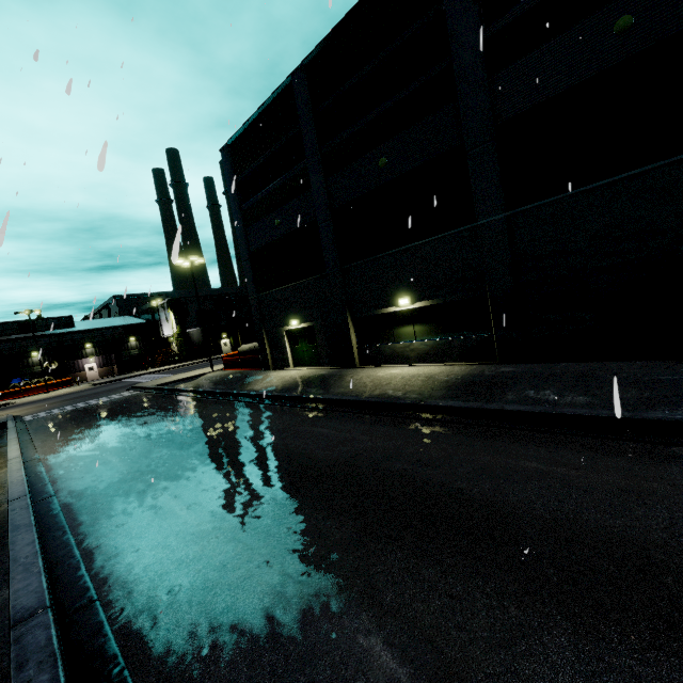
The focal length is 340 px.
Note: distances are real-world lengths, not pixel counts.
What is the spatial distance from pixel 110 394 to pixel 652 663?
33.1 m

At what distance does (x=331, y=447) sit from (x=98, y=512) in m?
4.60

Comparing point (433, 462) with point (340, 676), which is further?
point (433, 462)

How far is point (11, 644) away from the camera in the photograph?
10.8 feet

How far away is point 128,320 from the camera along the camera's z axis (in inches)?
2338

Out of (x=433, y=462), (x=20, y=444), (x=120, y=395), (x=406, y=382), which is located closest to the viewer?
(x=433, y=462)

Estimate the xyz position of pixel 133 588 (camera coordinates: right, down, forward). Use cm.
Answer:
(-255, 303, 419)

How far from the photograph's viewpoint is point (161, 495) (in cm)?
672

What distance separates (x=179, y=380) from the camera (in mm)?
27672

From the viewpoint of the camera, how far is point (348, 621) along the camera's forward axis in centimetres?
321

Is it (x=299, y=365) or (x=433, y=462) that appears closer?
(x=433, y=462)

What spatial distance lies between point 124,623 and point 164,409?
14080mm

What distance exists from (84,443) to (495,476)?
13.7 metres

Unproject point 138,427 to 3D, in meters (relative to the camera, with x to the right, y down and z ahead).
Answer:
(-7.96, 3.36, 13.38)

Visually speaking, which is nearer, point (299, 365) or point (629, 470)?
point (629, 470)

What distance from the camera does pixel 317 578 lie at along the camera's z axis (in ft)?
12.5

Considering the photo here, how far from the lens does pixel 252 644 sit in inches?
124

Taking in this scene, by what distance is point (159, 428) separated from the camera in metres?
12.5

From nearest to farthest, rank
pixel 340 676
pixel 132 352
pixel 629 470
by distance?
1. pixel 340 676
2. pixel 629 470
3. pixel 132 352

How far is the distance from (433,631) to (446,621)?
0.49 feet

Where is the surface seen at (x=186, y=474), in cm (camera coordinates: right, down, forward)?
(-345, 296, 760)

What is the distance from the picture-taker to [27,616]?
143 inches

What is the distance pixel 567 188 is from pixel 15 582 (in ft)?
48.0
